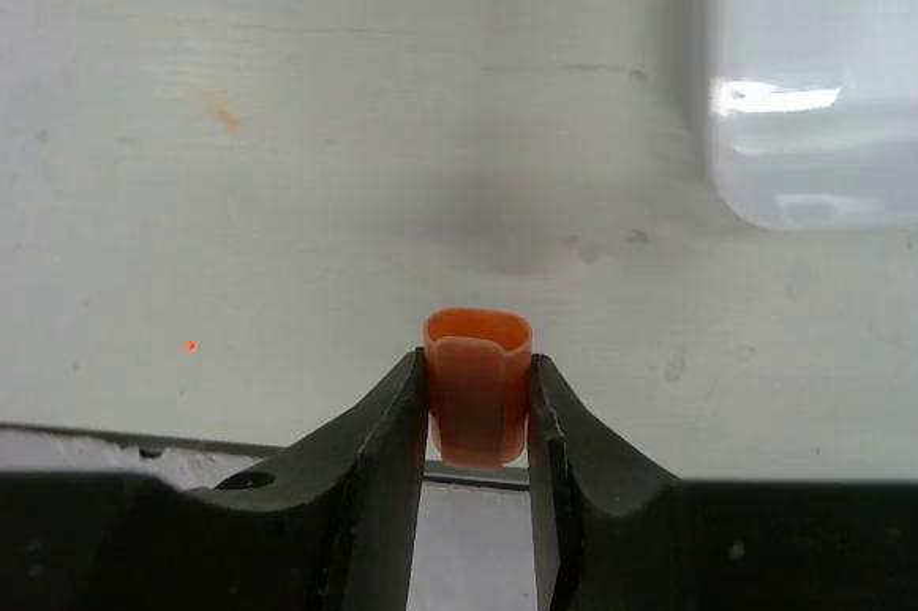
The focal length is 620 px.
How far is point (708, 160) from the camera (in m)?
0.173
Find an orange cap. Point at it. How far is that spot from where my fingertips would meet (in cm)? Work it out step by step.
Where the fingertips would meet: at (479, 368), depth: about 14.9 cm
Orange cap: at (476, 346), depth: about 12.8 cm
Ahead = object depth - fingertip depth = 12.8 - 14.9 = -2.1 cm
Right of the fingertips: about 0.0 cm
Down from the fingertips: about -0.7 cm
Straight-line distance = sqrt(ahead^2 + right^2 + down^2) = sqrt((-2.1)^2 + 0.0^2 + (-0.7)^2) = 2.2 cm
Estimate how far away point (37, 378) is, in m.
0.258
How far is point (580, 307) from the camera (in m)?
0.205
